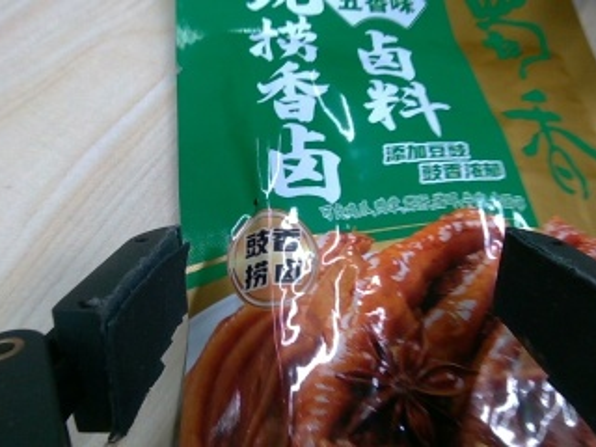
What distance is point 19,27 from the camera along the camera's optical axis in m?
0.14

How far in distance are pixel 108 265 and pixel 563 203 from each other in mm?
130

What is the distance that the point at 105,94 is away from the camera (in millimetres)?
136

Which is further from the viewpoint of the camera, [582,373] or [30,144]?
[30,144]

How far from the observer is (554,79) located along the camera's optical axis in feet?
0.49

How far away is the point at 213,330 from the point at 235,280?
0.01 meters

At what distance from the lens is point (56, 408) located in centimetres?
5.0

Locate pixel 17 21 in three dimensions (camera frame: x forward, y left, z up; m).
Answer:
(0.146, 0.100, 0.072)

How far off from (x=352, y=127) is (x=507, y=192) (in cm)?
5.1

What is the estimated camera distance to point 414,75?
0.14m

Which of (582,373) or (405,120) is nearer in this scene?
(582,373)

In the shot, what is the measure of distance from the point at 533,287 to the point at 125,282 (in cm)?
7.7

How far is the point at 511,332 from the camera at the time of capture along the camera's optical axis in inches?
3.42

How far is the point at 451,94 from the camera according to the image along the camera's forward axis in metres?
0.14

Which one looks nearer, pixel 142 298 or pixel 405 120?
pixel 142 298

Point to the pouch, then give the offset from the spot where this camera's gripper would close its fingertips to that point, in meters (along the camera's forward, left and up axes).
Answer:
(377, 187), offset (0.005, -0.012, 0.018)

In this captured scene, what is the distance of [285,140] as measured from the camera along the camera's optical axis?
0.401 ft

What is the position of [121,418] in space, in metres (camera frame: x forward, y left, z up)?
(0.067, 0.029, -0.032)
